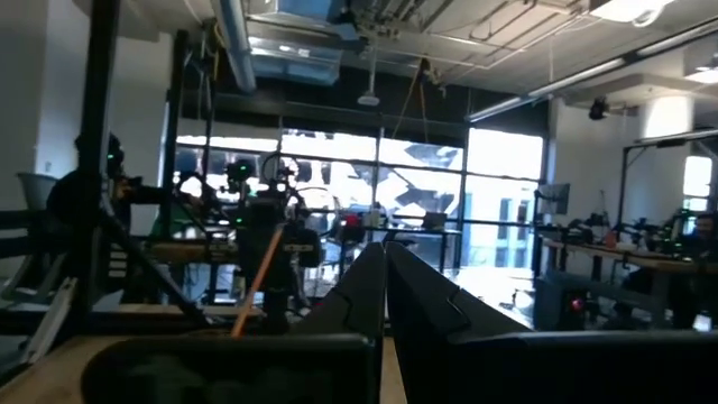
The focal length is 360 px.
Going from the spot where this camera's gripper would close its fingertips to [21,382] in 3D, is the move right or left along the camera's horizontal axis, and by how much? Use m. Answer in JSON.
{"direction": "left", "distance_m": 0.477}

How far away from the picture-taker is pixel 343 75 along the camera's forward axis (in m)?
4.53

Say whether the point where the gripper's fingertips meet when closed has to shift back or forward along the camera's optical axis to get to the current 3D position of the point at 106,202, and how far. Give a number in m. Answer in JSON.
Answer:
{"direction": "forward", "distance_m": 0.563}

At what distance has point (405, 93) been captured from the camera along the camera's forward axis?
470.3 cm

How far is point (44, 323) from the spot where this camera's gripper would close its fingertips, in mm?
742

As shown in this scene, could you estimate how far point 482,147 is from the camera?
4828 millimetres

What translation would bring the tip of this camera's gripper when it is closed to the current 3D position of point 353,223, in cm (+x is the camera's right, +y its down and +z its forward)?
(-4.9, 26.6, 416.6)

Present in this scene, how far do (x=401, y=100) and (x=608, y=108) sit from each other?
2.69 meters

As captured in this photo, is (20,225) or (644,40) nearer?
(20,225)

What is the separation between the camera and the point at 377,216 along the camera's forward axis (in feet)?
14.78

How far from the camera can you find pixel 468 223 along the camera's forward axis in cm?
480.6

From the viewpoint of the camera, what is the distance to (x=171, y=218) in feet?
6.14

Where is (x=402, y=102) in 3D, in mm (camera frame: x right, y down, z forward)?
(578, -1242, 4698)

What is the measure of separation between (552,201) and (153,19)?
4542 millimetres

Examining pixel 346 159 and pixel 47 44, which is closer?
pixel 47 44

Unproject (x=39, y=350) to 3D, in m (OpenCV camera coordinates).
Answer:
(-0.502, 0.240, 0.573)

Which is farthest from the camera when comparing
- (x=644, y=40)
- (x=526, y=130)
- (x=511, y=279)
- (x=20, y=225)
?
(x=526, y=130)

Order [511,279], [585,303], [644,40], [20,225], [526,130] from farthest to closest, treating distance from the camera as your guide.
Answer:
1. [526,130]
2. [511,279]
3. [644,40]
4. [585,303]
5. [20,225]

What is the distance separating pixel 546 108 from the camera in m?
4.92

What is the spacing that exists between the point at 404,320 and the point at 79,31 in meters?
4.66

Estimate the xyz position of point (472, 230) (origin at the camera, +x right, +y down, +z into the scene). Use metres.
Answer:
(1.523, 0.411, 4.813)

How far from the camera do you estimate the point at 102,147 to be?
66.1 centimetres

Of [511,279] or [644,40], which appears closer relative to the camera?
[644,40]

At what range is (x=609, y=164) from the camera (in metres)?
4.65

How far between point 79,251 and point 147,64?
3.76 metres

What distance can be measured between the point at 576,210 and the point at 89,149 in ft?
16.75

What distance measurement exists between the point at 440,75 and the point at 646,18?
7.439 feet
